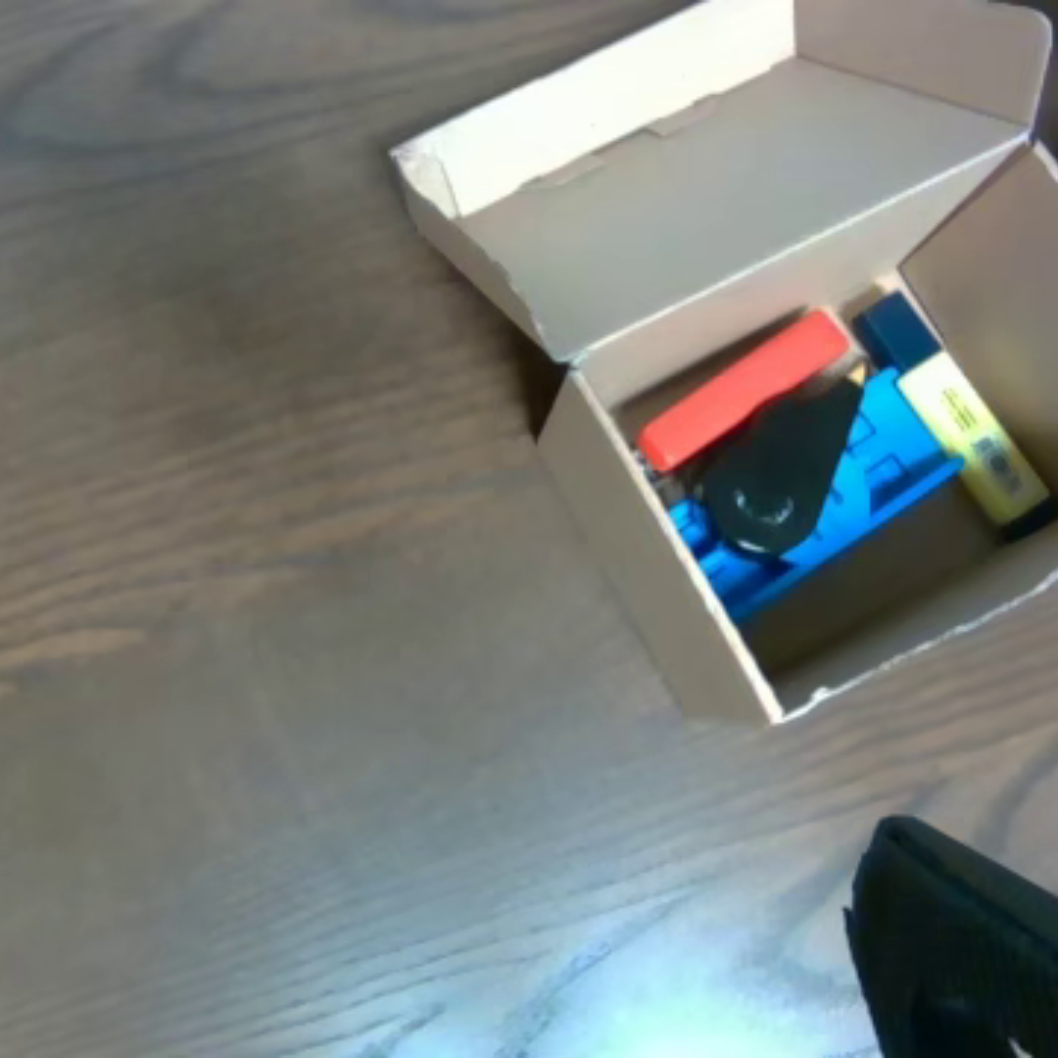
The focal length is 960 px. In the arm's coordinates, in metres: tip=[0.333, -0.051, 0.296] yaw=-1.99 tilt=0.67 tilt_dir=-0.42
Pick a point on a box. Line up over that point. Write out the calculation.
Box: at (783, 160)
Where the gripper would land: (402, 769)
Gap right in the picture ≈ 0.148 m
Gap up in the picture ≈ 0.236 m
Picture right, in the arm's axes = (cos(yaw), sin(yaw)) = (cos(-1.99), sin(-1.99)) = (-0.407, -0.913)
Picture up, in the arm's axes = (-sin(yaw), cos(yaw)) = (0.913, -0.407)
Move = gap right × picture right + gap up × picture up = 0.148 × (-0.407, -0.913) + 0.236 × (0.913, -0.407) = (0.155, -0.231) m
Goal = tip + move = (0.333, -0.051) + (0.155, -0.231) = (0.488, -0.282) m
Distance to move = √(0.155² + (-0.231)²) = 0.278 m
Lined up already (within 0.02 m)? 0.278 ≥ 0.02, so no
